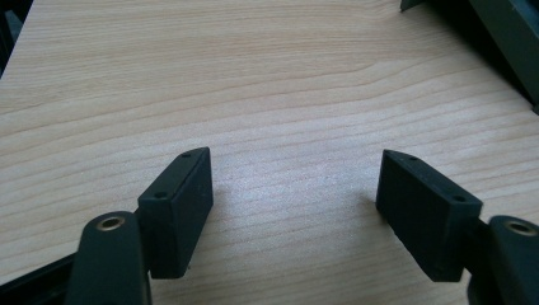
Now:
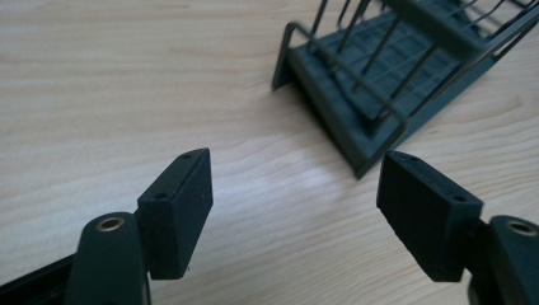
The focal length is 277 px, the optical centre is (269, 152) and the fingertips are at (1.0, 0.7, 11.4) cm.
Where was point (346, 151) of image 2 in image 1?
[519, 78]
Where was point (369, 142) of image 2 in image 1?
out of view
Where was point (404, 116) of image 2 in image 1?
out of view
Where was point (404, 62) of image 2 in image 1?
out of view
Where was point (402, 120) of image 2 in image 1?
out of view
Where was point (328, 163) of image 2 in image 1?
[490, 92]
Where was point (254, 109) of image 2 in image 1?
[380, 31]
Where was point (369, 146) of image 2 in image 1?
out of view
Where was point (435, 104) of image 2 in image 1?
out of view
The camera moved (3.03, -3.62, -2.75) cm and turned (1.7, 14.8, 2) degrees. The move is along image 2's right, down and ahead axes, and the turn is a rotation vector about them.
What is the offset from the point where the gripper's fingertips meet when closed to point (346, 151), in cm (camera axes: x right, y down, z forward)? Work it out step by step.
Match in image 1: (519, 78)
Lens distortion: small
With the camera's turn undone = (519, 78) rotated by (-1.7, -14.8, -2) degrees = (409, 92)
Shift in x = 409 - 346 = 63 px
Pixels from centre = 409 - 269 = 140 px
Depth = (focal length * move right - pixels from centre * move ahead) / shift = (277 * 3.03 - 140 * (-2.75)) / 63 = (839.31 - (-385)) / 63 = 1224.31 / 63 = 19.4 cm
Right of the camera = (x - centre x) * depth / focal length = (346 - 269) * 19.4 / 277 = 5.4 cm
Down from the camera = (y - centre y) * depth / focal length = (151 - 152) * 19.4 / 277 = -0.1 cm
From the fingertips = (right, down, depth) - fingertips = (5.4, -0.1, 19.4) - (1.0, 0.7, 11.4) = (4.4, -0.8, 8.0) cm
Between the fingers? no
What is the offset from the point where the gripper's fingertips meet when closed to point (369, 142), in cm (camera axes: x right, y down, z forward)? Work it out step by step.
Match in image 1: out of view, so can't triangulate
Depth ~ 17.6 cm
Right of the camera = (x - centre x) * depth / focal length = (369 - 269) * 17.6 / 277 = 6.4 cm
Down from the camera = (y - centre y) * depth / focal length = (142 - 152) * 17.6 / 277 = -0.6 cm
From the fingertips = (right, down, depth) - fingertips = (6.4, -0.6, 17.6) - (1.0, 0.7, 11.4) = (5.4, -1.3, 6.2) cm
Between the fingers? no
